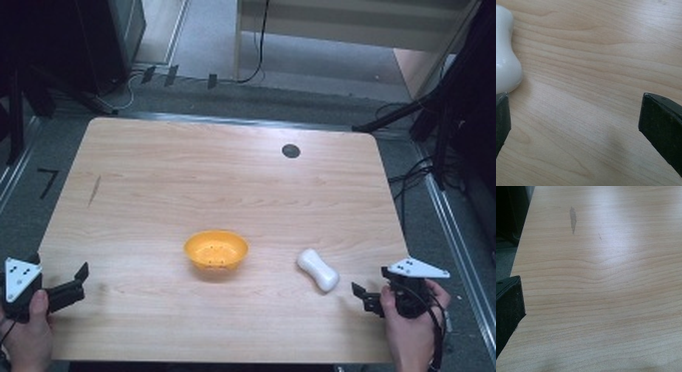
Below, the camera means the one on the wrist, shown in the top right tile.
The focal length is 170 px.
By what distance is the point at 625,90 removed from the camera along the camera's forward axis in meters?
0.149

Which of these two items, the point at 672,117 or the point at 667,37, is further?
the point at 667,37

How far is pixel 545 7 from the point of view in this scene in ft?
0.602

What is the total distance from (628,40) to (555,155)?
0.126 metres

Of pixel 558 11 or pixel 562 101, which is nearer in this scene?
pixel 562 101

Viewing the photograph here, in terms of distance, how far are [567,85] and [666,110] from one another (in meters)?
0.084

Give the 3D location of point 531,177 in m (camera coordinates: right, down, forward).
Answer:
(-0.040, 0.058, 0.111)

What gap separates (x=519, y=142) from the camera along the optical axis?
12.0 centimetres

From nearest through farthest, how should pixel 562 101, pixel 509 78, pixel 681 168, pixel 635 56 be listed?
pixel 681 168
pixel 509 78
pixel 562 101
pixel 635 56

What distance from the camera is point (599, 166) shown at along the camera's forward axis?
0.395 feet

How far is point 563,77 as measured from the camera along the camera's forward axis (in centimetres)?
14.8

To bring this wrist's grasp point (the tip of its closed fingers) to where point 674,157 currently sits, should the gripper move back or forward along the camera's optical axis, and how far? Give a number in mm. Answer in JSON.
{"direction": "back", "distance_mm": 34}

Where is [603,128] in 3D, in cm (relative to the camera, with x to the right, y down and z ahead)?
(1.0, 2.7, 13.2)

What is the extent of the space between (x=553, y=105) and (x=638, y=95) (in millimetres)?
71

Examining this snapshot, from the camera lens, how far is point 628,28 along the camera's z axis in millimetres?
180

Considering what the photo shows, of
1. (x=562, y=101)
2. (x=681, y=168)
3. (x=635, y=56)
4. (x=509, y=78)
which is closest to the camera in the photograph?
(x=681, y=168)

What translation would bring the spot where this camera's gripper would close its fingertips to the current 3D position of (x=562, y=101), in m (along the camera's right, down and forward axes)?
(-0.013, 0.001, 0.025)

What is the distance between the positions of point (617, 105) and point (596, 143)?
0.117ft

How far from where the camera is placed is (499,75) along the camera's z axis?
0.114m

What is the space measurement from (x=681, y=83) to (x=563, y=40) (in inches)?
4.40

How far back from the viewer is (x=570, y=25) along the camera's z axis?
0.174 meters

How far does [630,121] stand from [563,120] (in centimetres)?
5.2

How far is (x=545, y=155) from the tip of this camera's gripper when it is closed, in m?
0.045

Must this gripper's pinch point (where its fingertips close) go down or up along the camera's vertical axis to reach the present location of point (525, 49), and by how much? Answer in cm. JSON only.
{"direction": "up", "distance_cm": 4.8}

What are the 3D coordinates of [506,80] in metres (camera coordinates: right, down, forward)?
(-0.061, -0.009, 0.116)

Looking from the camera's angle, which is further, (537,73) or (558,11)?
(558,11)

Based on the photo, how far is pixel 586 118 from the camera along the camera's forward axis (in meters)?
0.134
